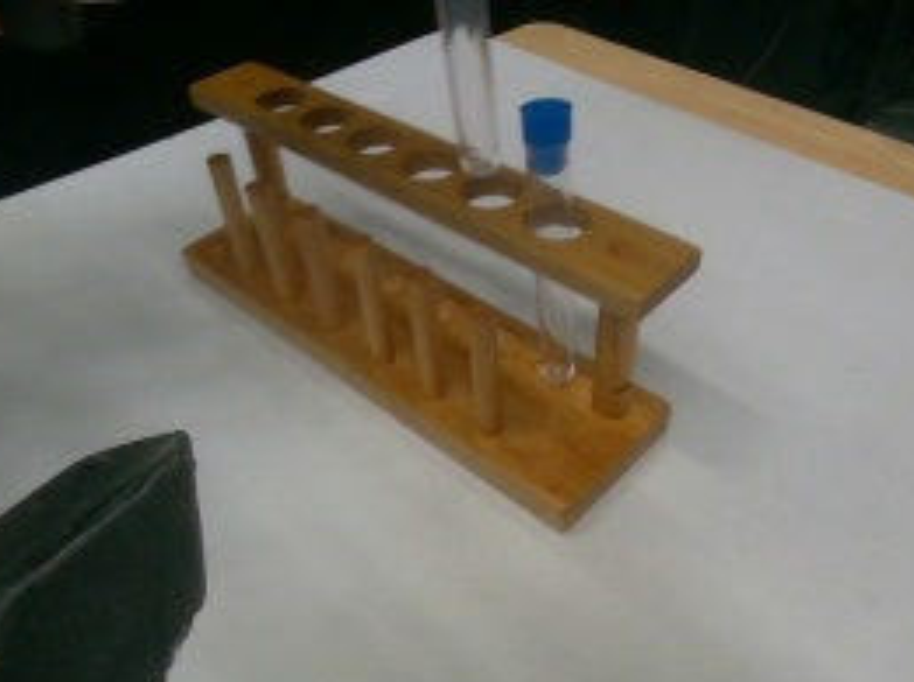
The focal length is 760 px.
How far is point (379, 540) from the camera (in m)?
0.272
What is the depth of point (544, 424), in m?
0.287
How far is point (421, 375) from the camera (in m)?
0.292
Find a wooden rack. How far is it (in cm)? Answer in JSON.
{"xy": [435, 354], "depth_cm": 28.3}
